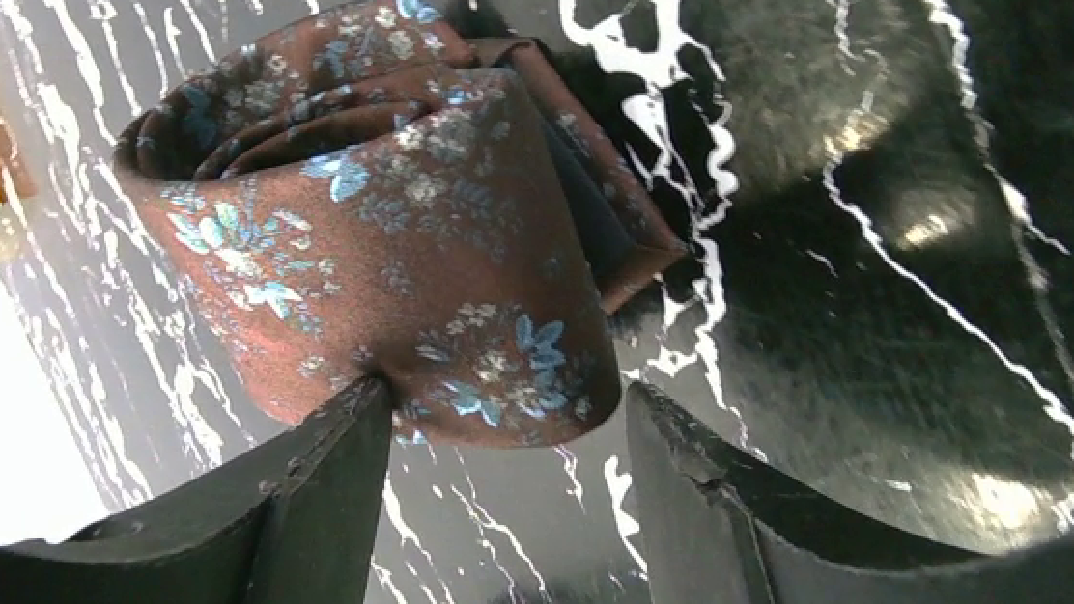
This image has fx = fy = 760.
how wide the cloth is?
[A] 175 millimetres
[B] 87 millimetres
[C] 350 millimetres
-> B
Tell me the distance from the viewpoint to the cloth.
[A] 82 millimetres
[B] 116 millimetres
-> B
